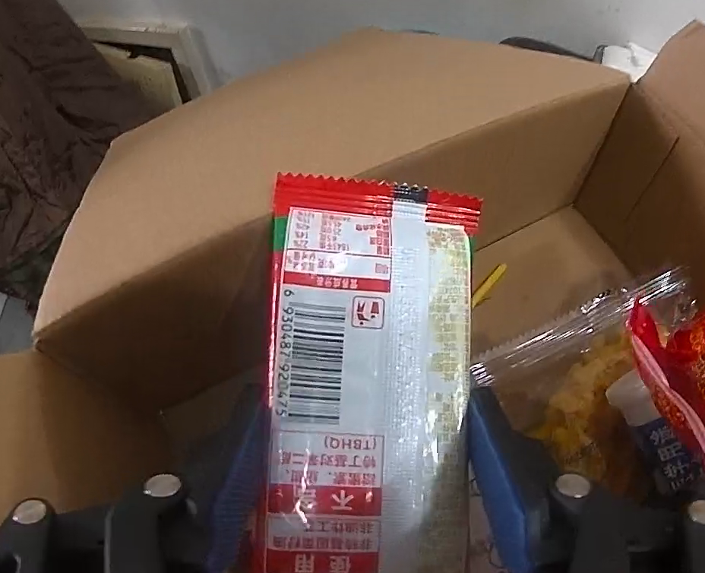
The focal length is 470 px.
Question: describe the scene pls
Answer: A gripper with blue-padded fingers holds a foil packet, its printed back facing the camera, over an open cardboard box. On the right there's a clear bag of yellow food, a small container with a white top and dark label, and something shiny and red. Dark brown fabric and a pale wall are visible behind the box.

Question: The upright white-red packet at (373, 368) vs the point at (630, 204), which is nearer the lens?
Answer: the upright white-red packet at (373, 368)

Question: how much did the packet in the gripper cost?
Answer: Can't tell, no price is readable in the photo.

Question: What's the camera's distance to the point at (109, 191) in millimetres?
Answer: approximately 192 mm

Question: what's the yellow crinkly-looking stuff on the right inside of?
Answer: a clear plastic bag

